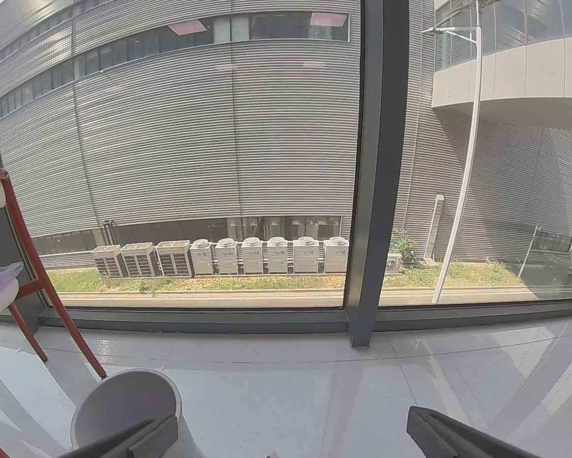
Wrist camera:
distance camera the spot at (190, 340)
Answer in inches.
32.9
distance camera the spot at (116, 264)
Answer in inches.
35.6
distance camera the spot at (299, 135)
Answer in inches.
29.7
